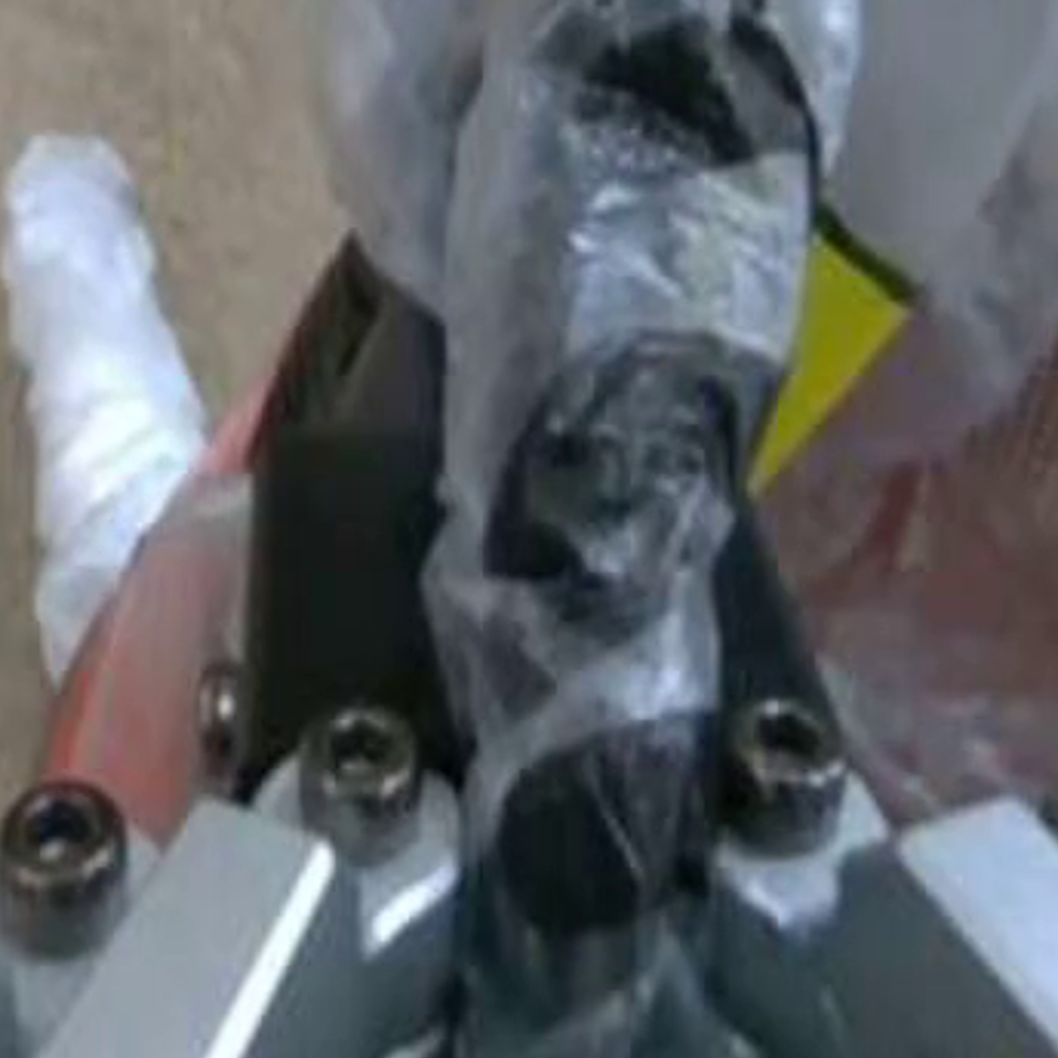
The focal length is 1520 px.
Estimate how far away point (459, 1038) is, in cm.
9.6
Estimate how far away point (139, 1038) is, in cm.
7.7
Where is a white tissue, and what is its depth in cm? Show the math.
Pixel: (106, 370)
Opposite edges: (27, 410), (198, 393)
Apparent size = √((198 − 27)² + (410 − 393)²) = 172 px
Real size ≈ 4.9 cm
Distance from the camera = focal length × real size / apparent size = 1520 × 4.9 / 172 = 43.3 cm
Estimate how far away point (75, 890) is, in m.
0.091
